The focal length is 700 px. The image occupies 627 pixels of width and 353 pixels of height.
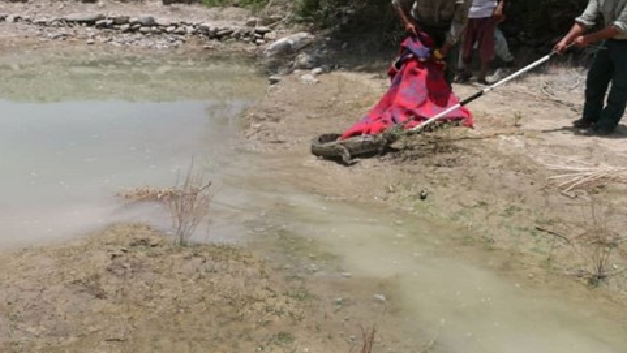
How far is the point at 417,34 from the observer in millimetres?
5955

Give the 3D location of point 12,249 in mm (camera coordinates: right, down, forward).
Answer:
(-1780, 431, 4221)

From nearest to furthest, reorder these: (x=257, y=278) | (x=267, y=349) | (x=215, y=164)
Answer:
(x=267, y=349)
(x=257, y=278)
(x=215, y=164)

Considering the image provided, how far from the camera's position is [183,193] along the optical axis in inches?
180

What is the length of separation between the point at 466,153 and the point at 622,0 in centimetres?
161

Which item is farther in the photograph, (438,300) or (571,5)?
(571,5)

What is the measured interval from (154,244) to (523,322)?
213 cm

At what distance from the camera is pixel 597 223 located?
13.8 feet

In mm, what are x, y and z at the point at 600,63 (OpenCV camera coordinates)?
(2293, -907, 5470)

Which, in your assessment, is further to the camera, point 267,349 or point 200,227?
point 200,227

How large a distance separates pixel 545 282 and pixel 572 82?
412cm

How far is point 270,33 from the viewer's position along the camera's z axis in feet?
38.7

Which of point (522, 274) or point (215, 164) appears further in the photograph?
point (215, 164)

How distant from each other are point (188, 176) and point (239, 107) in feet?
9.30

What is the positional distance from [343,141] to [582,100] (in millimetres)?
2670

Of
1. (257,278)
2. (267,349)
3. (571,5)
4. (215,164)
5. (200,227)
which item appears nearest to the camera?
(267,349)

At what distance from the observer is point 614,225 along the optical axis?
4.16m

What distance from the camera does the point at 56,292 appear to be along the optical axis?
3562 millimetres

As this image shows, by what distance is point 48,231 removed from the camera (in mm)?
4508

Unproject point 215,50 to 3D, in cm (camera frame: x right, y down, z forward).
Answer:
(-158, -205, 1136)

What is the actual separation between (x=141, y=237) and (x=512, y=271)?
2193 mm

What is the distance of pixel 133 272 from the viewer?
379cm

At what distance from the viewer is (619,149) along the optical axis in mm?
5135
